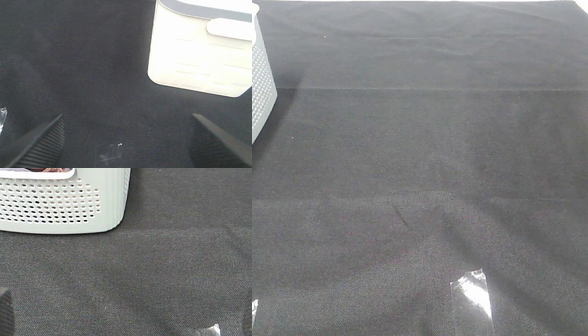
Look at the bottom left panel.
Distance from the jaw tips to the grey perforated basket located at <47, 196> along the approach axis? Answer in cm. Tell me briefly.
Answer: 27.4 cm in the pointing direction.
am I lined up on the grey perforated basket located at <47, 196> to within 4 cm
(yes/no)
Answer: no
